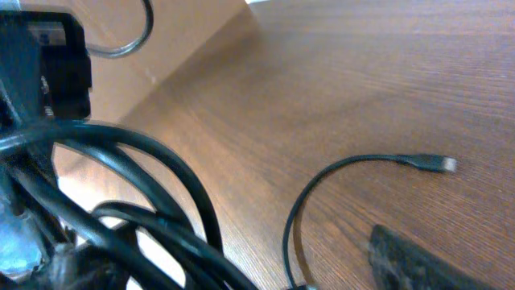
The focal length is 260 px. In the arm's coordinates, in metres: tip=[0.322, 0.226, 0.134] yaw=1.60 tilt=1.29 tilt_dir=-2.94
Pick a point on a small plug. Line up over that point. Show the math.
Small plug: at (438, 163)
Going straight down, the gripper lands: below the image
Error right in the image ≈ 0.097 m
Error up in the image ≈ 0.106 m
Image right, in the arm's axes = (cos(yaw), sin(yaw)) = (cos(1.60), sin(1.60)) = (-0.029, 1.000)
Image up, in the arm's axes = (-sin(yaw), cos(yaw)) = (-1.000, -0.029)
Move = error right × image right + error up × image up = 0.097 × (-0.029, 1.000) + 0.106 × (-1.000, -0.029) = (-0.109, 0.094) m
Target = tip + move = (0.322, 0.226) + (-0.109, 0.094) = (0.213, 0.320) m
Distance to move = √((-0.109)² + 0.094²) = 0.144 m
Lined up before moving (within 0.02 m)? 0.144 ≥ 0.02, so no
